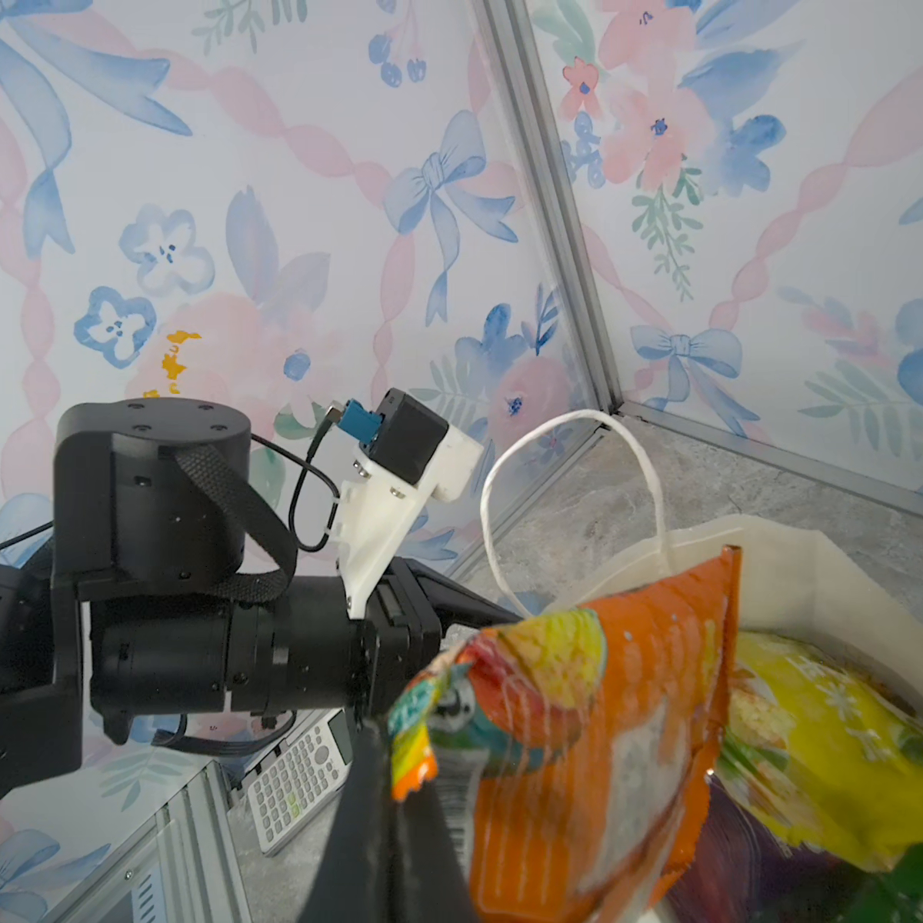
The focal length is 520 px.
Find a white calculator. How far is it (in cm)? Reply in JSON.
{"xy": [294, 786], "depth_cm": 57.0}
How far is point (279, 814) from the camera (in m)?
0.556
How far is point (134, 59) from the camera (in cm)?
39.5
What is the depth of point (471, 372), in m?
0.670
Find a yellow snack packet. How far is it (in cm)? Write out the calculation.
Position in the image: (848, 777)
Edges: (817, 848), (908, 715)
Size in the image = √((908 − 817)² + (848 − 715)²) = 161 px
Real size ≈ 7.1 cm
Distance = focal length × real size ÷ size in the image = 520 × 7.1 ÷ 161 = 22.9 cm
